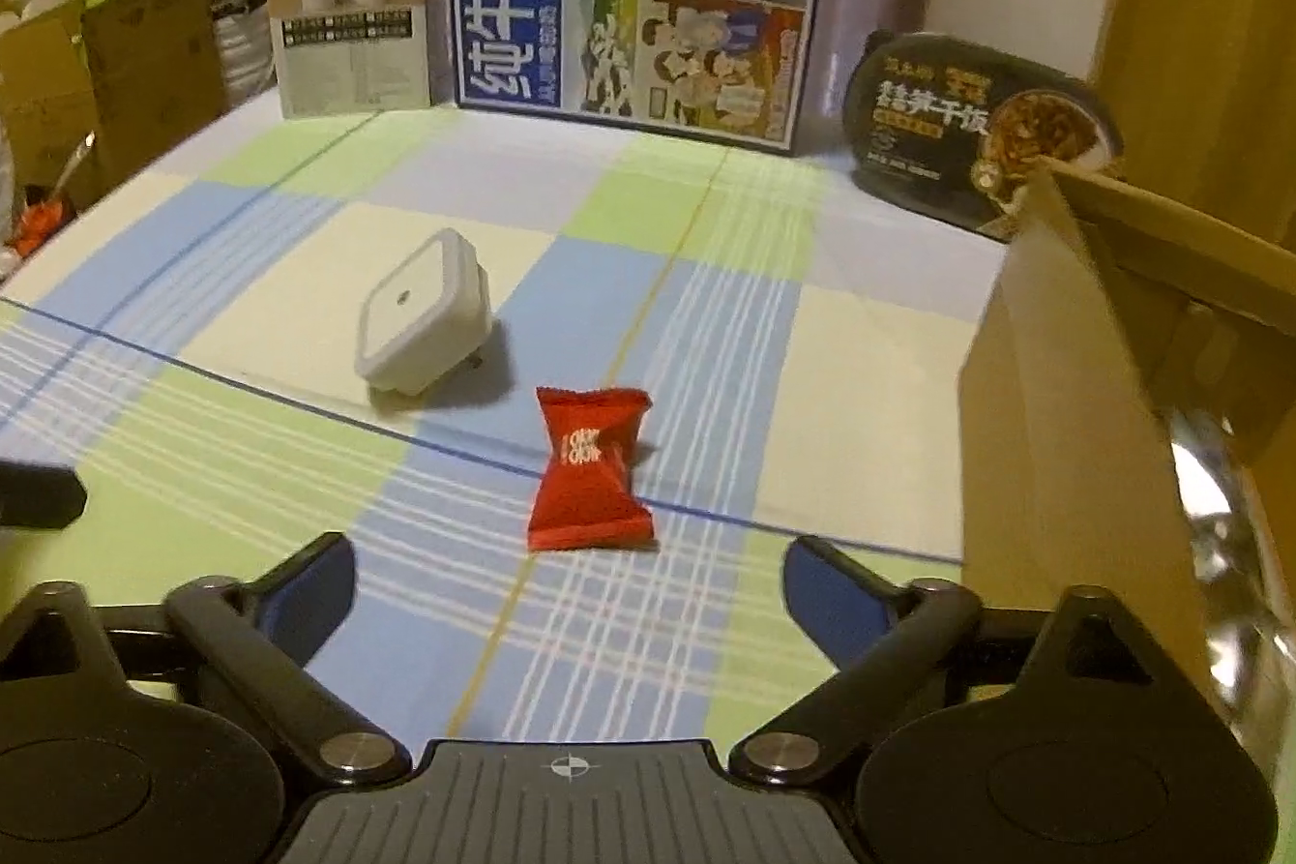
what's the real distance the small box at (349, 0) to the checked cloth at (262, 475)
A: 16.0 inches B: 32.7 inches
A: 16.0 inches
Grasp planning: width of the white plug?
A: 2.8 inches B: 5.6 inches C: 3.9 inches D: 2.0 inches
A: 2.8 inches
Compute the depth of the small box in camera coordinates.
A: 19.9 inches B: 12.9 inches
A: 19.9 inches
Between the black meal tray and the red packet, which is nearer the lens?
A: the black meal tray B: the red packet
B: the red packet
